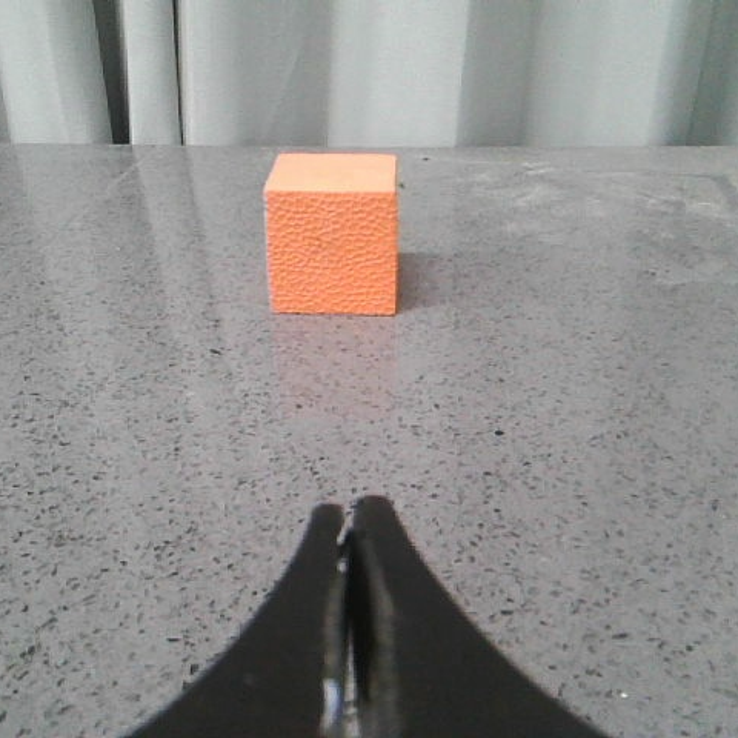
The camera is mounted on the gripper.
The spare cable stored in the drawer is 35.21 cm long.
1. How big is the sideways gap from the hand to the orange cube at pixel (331, 231), and which way, in cm?
left 1.3
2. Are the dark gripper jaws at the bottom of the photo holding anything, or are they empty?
Empty
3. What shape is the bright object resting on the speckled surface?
A cube
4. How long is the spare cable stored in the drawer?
35.21 cm
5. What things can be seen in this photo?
An orange cube on a speckled grey surface, dark gripper jaws, and pale curtain-like folds behind.
